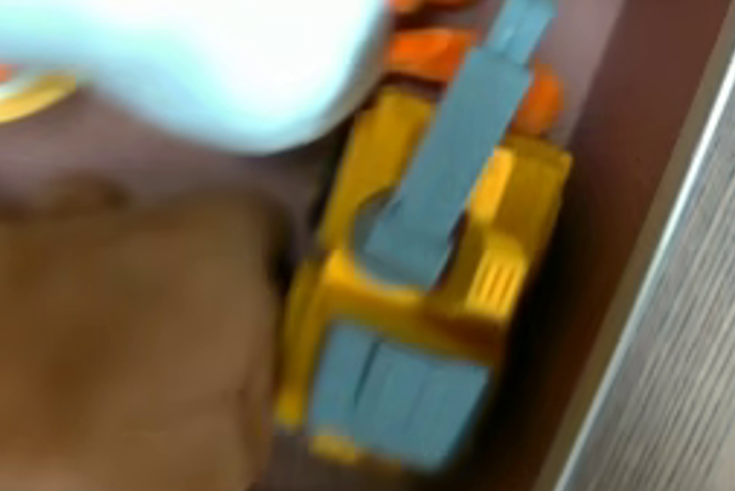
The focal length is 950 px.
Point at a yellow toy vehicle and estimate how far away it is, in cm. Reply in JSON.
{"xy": [443, 210], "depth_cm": 19.5}
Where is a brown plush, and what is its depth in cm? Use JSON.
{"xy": [47, 358], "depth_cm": 20.3}
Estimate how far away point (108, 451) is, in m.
0.203
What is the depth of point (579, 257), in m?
0.227
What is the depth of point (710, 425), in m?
0.288
